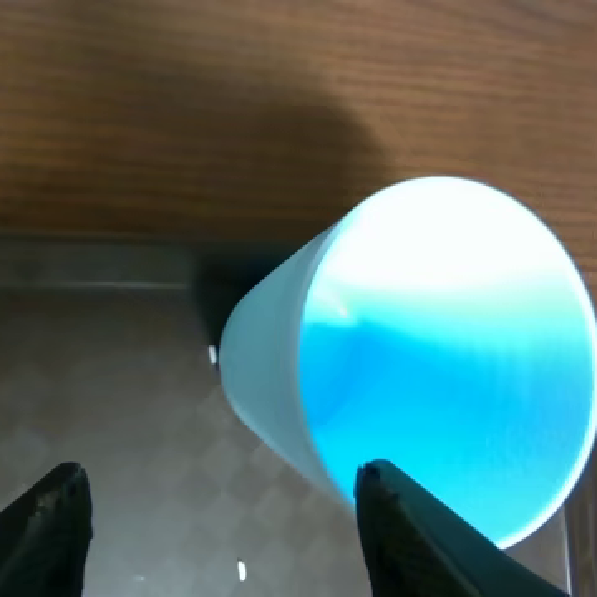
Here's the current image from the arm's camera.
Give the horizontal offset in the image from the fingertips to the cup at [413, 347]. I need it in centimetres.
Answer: right by 5.6 cm
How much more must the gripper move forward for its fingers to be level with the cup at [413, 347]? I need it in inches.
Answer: 2.6 in
